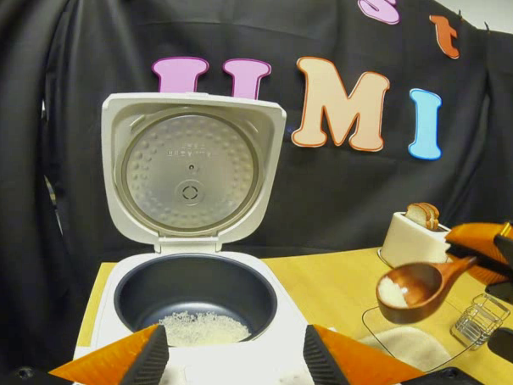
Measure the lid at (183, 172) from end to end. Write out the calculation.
Actual size: about 22.4 cm
Opposite edges: (103, 172), (275, 172)
Size in the image = 275 - 103 = 172 px
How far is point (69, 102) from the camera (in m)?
0.499
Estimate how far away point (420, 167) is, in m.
0.736
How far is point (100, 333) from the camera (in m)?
0.216
